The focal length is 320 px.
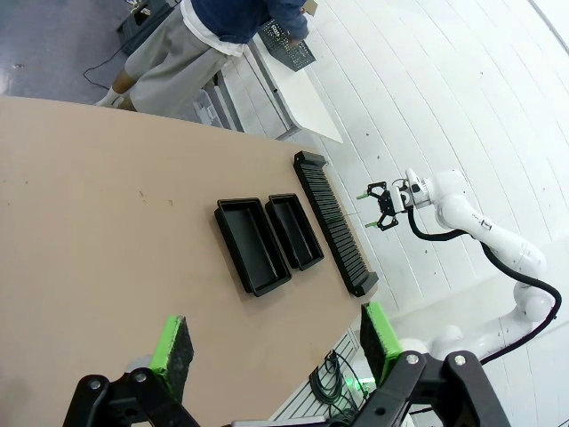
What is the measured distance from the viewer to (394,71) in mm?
1854

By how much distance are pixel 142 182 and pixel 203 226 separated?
13.3 centimetres

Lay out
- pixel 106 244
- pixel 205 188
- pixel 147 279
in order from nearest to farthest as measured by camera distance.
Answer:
pixel 106 244 < pixel 147 279 < pixel 205 188

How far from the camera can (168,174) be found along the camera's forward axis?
1.757 feet

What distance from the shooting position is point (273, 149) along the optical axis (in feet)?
3.01

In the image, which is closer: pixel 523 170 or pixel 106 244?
pixel 106 244

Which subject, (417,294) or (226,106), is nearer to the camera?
(417,294)

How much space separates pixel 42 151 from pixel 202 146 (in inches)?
13.69

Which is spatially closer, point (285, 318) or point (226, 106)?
point (285, 318)

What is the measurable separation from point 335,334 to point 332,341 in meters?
0.03

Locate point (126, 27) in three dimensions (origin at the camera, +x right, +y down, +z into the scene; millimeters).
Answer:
(-1097, -1330, 1774)

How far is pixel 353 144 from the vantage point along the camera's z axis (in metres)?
2.05

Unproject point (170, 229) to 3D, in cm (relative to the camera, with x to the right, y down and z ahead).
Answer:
(-18.1, 1.7, 49.1)

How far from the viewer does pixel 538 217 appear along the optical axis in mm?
1480

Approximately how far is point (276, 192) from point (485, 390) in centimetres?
76.5

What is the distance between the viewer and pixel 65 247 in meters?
0.33

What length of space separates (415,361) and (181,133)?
614 mm

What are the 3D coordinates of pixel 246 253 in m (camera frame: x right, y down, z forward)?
(-0.073, 0.068, 0.621)

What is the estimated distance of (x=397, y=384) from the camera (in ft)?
0.26

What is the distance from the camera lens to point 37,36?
1221 mm

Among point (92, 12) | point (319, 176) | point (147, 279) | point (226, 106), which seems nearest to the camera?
point (147, 279)

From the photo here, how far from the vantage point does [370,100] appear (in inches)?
77.33

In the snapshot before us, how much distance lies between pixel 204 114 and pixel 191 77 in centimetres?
110.3
